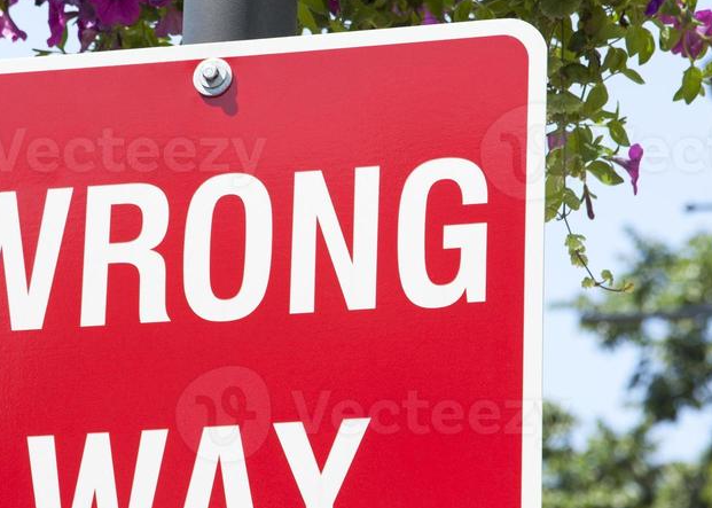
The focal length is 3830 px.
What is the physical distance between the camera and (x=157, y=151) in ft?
13.7

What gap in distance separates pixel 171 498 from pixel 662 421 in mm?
42220

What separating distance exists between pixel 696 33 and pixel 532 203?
237cm

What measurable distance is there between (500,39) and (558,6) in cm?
156

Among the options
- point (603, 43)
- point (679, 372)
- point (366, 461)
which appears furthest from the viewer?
point (679, 372)

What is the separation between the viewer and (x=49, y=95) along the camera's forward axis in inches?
168

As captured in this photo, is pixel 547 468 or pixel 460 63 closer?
pixel 460 63

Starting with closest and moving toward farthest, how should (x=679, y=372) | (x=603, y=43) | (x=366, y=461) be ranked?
(x=366, y=461) → (x=603, y=43) → (x=679, y=372)

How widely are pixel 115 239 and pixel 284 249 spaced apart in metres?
0.21

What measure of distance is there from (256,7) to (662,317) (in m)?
18.7

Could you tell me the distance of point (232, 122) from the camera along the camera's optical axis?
13.7ft

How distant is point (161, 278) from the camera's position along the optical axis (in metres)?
4.04

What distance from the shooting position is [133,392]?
394 centimetres

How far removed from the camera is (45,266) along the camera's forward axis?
4102mm

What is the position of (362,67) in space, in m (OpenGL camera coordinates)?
(0.01, 0.20, -4.13)

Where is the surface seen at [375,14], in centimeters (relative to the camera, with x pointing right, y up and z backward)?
(3, 38, -602)

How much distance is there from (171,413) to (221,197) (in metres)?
0.28

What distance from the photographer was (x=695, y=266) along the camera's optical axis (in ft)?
150

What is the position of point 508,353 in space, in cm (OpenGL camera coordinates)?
(15, -10, -374)

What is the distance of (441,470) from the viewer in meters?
3.69

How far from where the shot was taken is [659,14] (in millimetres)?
5940

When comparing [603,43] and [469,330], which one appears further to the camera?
[603,43]

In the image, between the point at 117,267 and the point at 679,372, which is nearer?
the point at 117,267
